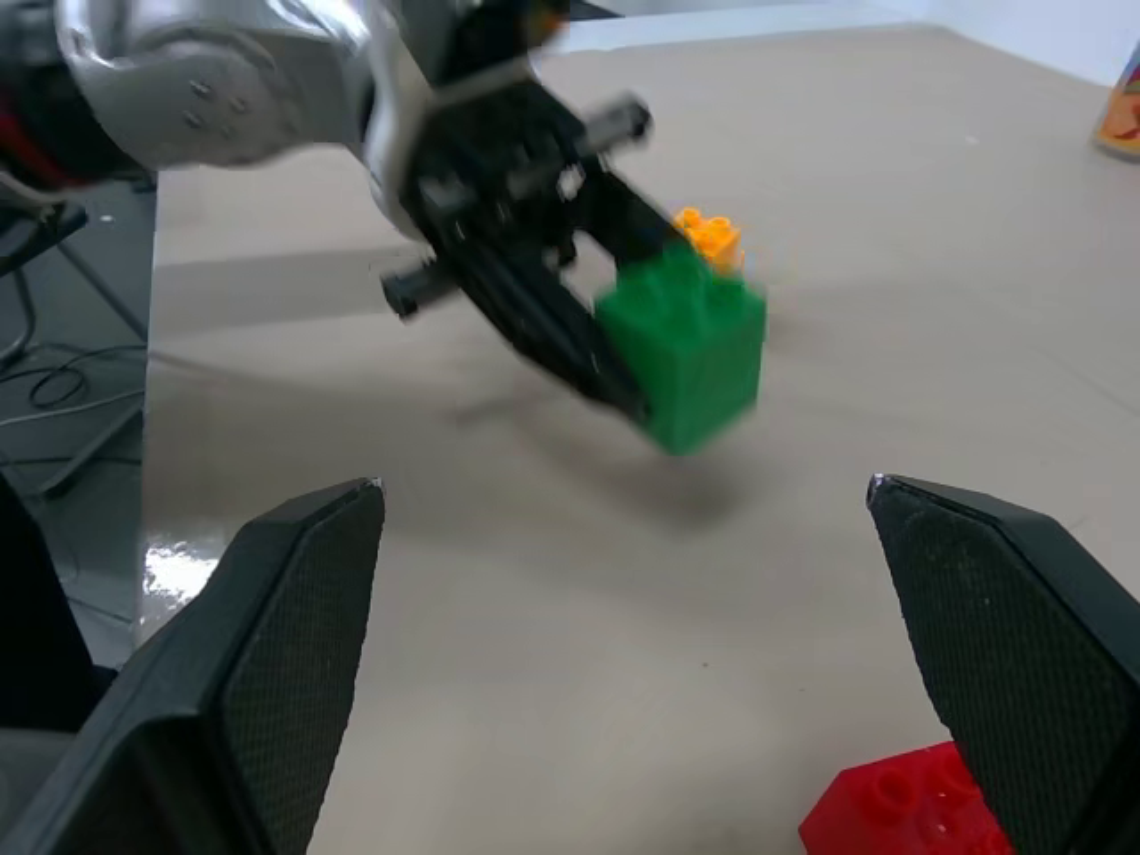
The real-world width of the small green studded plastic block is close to 4.1 centimetres.
